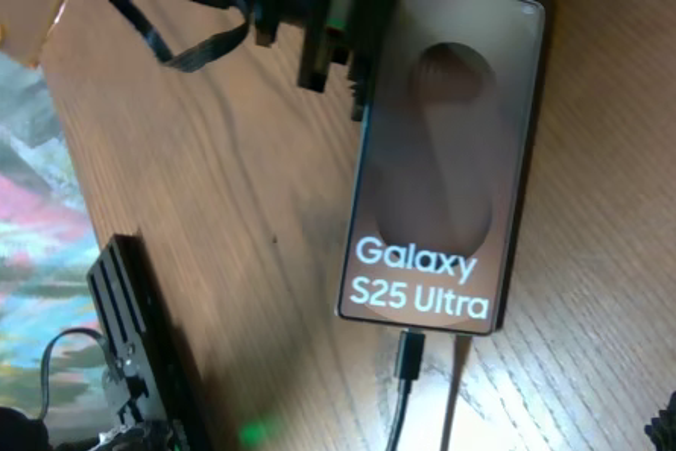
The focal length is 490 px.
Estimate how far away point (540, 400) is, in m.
0.227
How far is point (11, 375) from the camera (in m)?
1.112
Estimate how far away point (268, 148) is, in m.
0.348
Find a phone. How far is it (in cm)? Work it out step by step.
Pixel: (448, 111)
Edges: (362, 148), (522, 172)
Size in the image = sqrt((522 - 362)^2 + (172 - 148)^2) = 162 px
Real size ≈ 7.6 cm
Depth = focal length * real size / size in the image = 490 * 7.6 / 162 = 23.0 cm
